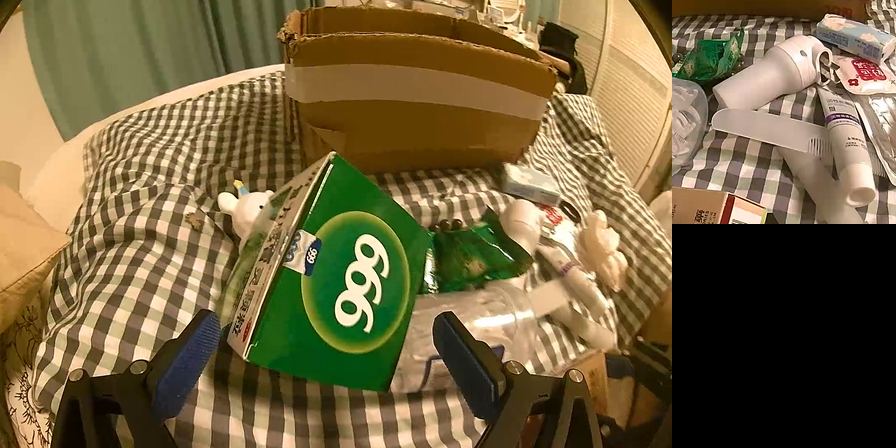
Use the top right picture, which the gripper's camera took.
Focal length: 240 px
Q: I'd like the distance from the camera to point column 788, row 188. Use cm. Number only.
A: 15.5
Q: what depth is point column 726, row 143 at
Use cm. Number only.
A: 17.2
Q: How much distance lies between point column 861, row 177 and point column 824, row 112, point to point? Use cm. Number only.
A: 6.9
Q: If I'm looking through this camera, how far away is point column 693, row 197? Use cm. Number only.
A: 8.9
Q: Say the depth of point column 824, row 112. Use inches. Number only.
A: 7.2
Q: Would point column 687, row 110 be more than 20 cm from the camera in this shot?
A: No.
